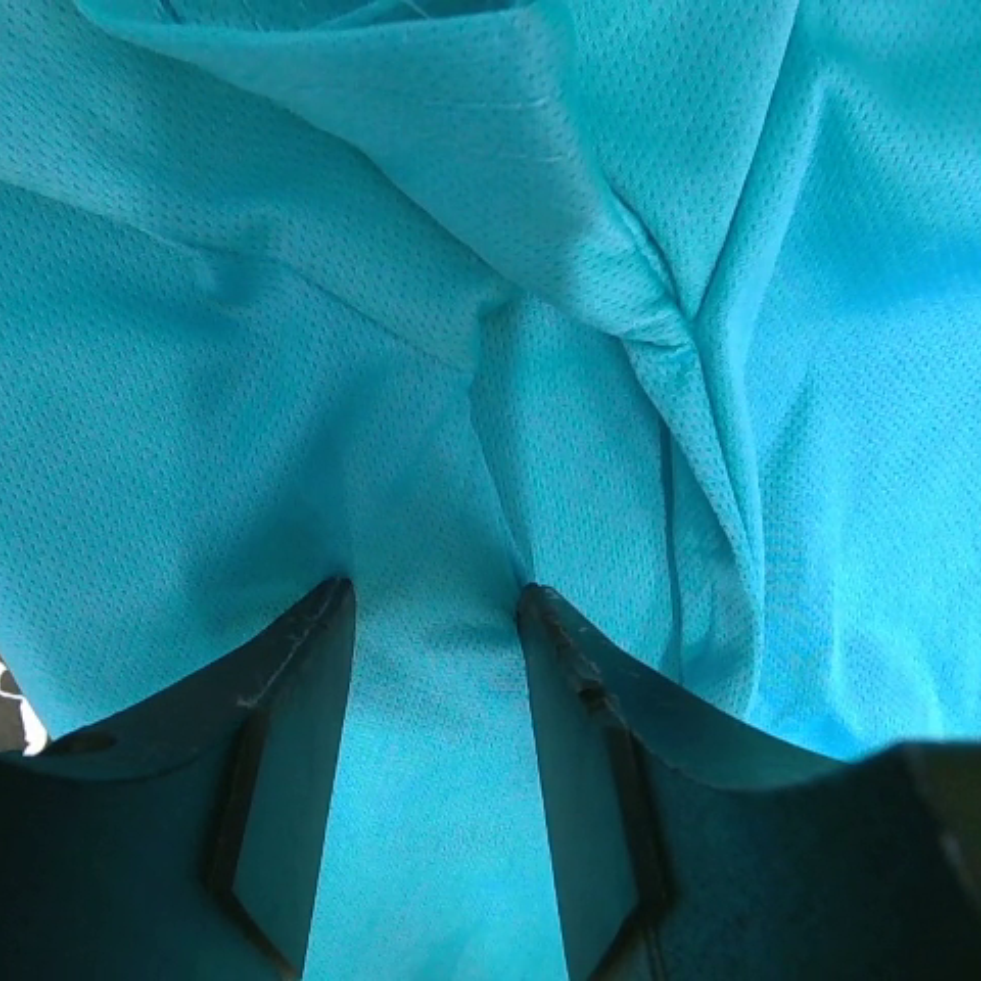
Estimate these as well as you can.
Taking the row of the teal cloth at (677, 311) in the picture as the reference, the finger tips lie below it.
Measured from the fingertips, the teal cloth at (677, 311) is 6.7 centimeters away.
